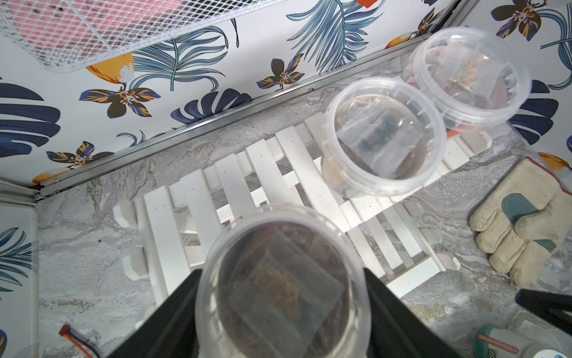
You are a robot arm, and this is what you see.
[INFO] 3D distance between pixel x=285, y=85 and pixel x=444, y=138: 49.0 centimetres
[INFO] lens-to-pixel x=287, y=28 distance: 41.0 centimetres
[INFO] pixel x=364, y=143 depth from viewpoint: 11.9 centimetres
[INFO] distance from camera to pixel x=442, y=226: 42.4 centimetres
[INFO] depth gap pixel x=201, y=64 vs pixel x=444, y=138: 29.2 centimetres
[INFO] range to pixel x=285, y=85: 55.2 centimetres
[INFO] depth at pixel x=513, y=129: 49.5 centimetres
